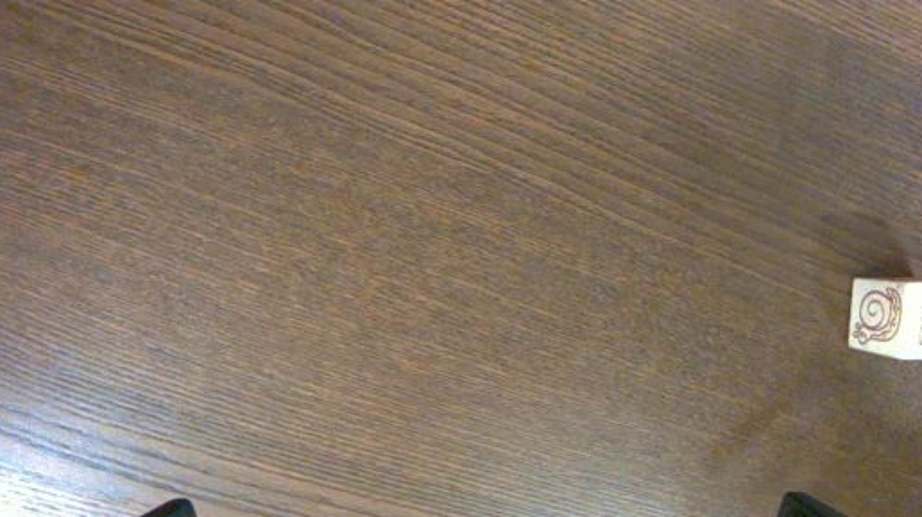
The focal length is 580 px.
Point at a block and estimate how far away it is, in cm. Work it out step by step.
Pixel: (910, 315)
Edge pixels: (910, 359), (913, 282)
Size in pixels = √((913 − 910)² + (359 − 282)²) = 77 px
Actual size ≈ 3.0 cm
Depth = focal length × actual size / size in pixels = 580 × 3.0 / 77 = 22.6 cm
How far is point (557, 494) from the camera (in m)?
0.25
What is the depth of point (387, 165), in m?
0.23
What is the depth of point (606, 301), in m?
0.24
